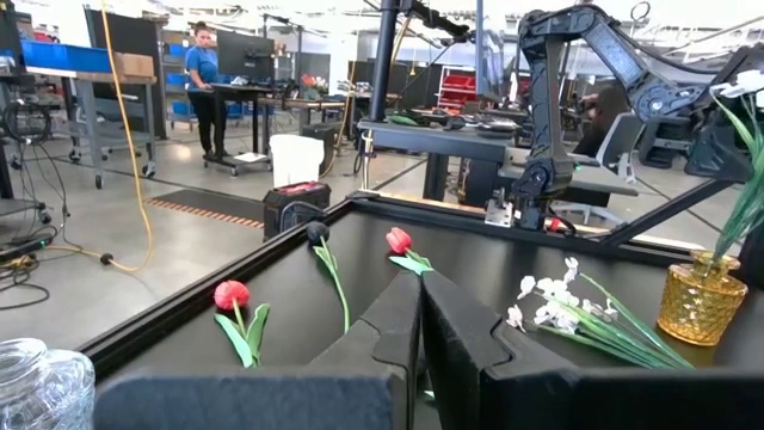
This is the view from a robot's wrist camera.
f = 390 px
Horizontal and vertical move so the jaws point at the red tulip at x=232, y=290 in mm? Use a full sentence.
To face the red tulip at x=232, y=290 head-on, the hand should translate 178 millimeters left and 162 millimeters down.
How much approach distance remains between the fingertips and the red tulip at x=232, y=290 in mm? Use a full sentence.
Depth-wise, along the approach, the red tulip at x=232, y=290 lies in front of the fingers by 270 millimeters.
